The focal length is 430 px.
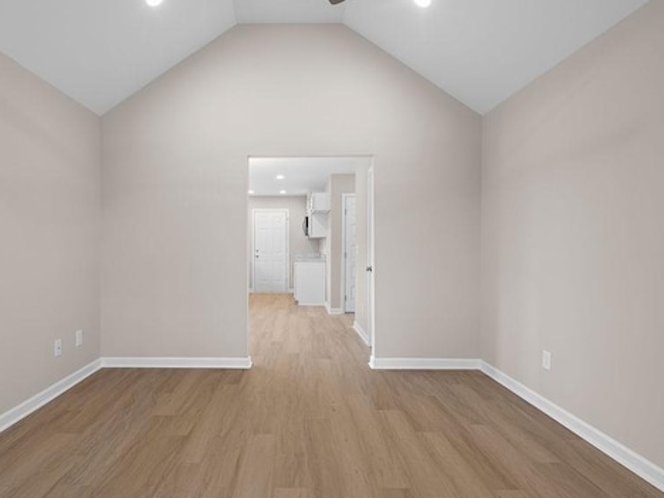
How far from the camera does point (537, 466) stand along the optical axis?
2370 mm

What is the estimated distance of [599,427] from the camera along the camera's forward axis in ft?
8.64

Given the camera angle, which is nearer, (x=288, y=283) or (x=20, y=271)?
(x=20, y=271)

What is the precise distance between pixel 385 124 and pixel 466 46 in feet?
3.05

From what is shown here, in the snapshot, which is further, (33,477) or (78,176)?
(78,176)

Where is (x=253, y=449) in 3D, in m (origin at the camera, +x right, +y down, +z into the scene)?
(-0.46, 1.14, 2.41)

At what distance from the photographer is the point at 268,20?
399cm

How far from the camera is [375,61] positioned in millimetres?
4097

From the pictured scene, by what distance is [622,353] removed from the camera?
97.9 inches

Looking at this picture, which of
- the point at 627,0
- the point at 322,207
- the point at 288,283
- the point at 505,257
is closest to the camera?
the point at 627,0

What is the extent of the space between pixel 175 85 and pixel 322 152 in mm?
1510

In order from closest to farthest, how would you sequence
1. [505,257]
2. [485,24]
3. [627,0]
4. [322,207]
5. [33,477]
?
[33,477]
[627,0]
[485,24]
[505,257]
[322,207]

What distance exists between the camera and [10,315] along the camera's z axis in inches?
102

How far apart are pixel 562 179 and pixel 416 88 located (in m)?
1.68

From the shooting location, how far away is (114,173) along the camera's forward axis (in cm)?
386

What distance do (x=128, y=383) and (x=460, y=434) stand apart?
258cm

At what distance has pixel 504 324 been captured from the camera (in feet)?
12.3

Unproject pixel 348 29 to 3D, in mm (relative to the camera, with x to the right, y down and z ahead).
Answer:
(134, -2050, 4095)

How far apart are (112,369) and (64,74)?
2.55 m

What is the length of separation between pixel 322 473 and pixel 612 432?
5.33 ft

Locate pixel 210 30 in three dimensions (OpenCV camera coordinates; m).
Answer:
(-1.10, -1.96, 3.81)

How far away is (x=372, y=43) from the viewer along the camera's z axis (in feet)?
13.4

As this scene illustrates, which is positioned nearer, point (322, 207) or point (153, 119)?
point (153, 119)
